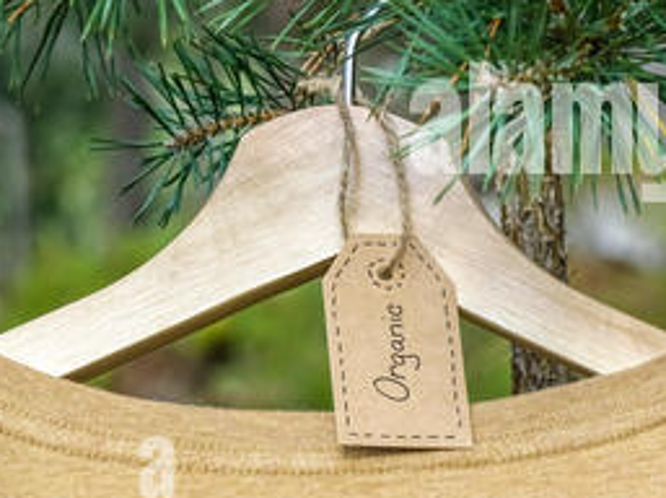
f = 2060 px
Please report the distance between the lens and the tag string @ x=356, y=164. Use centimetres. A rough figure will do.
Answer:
~76 cm
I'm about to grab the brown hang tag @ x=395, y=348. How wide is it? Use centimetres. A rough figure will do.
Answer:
~5 cm
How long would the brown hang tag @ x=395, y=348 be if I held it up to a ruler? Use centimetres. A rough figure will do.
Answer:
~8 cm
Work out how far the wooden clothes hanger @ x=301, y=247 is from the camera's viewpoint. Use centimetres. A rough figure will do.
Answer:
~75 cm
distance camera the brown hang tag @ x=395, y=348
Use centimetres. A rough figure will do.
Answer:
~73 cm
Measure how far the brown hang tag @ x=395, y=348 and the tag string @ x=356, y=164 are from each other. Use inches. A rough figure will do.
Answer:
~3 in
